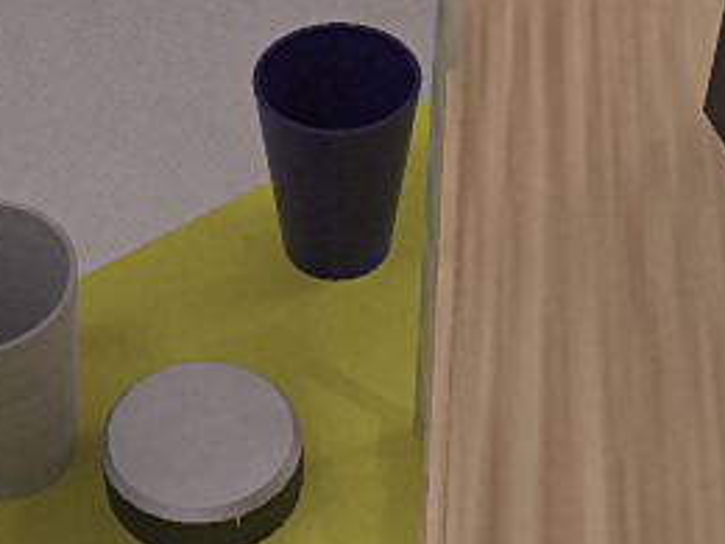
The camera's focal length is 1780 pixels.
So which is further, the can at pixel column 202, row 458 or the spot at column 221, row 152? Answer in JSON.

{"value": "spot at column 221, row 152"}

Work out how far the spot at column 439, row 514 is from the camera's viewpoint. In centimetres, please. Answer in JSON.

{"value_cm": 49.4}

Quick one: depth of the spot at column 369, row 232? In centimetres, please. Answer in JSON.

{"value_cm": 81.7}

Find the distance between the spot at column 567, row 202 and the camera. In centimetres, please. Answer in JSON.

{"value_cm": 30.4}

